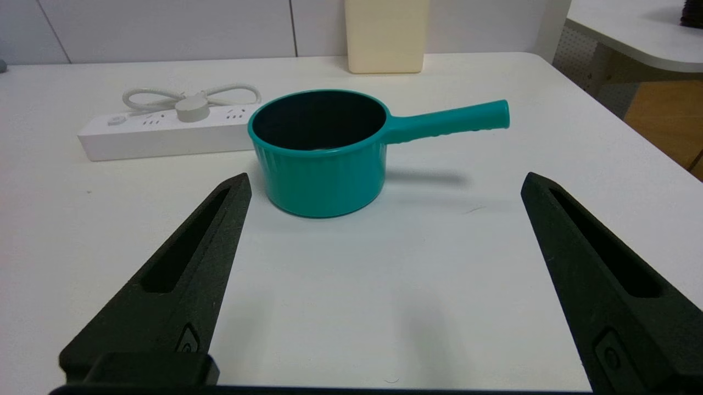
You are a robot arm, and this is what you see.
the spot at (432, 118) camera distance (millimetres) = 261
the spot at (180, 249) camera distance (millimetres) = 86
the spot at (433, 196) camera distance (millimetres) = 298
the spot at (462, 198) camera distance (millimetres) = 294
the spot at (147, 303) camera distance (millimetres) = 70
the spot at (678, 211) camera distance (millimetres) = 276
